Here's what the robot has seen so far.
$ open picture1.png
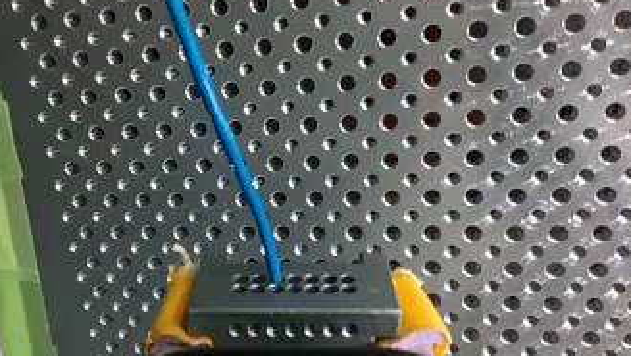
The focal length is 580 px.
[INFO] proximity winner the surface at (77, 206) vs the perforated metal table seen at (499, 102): The perforated metal table seen at (499, 102)
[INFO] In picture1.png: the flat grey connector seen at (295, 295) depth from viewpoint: 11.1 cm
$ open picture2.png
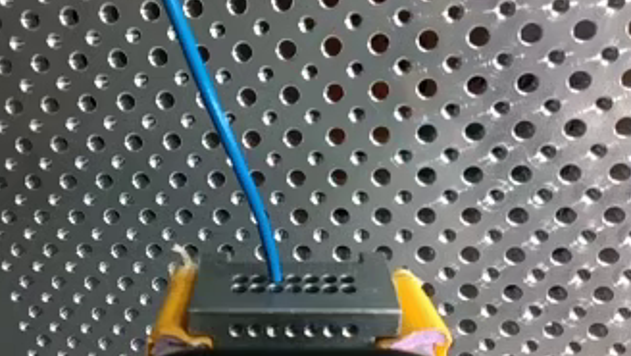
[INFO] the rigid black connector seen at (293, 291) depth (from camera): 11.4 cm
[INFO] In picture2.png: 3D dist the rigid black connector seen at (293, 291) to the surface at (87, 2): 20.6 cm
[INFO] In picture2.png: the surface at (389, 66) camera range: 25.5 cm
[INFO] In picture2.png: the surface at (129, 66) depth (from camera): 27.0 cm
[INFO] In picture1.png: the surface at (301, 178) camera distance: 30.8 cm
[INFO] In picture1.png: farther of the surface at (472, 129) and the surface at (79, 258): The surface at (79, 258)
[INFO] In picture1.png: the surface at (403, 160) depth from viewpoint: 29.6 cm
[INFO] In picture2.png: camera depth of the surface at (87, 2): 26.3 cm
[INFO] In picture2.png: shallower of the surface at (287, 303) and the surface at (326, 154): The surface at (287, 303)
